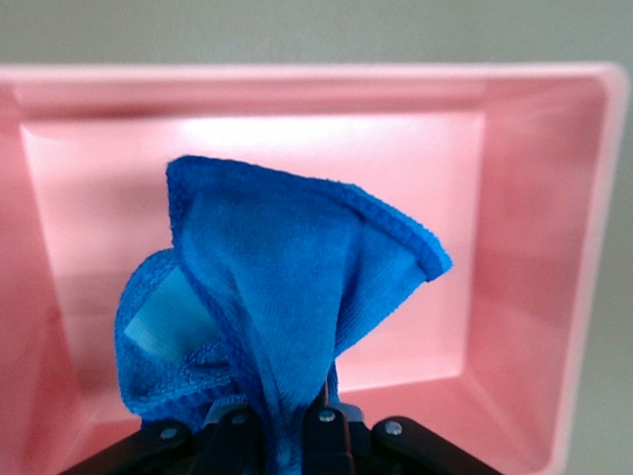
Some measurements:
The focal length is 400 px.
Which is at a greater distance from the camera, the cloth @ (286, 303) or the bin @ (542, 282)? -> the bin
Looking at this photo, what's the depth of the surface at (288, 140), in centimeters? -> about 26.5 cm
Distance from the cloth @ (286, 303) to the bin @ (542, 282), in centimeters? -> about 17.7 cm
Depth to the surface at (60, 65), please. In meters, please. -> about 0.233 m
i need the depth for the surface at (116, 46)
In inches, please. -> about 9.3 in
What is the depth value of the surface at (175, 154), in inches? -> about 10.1 in
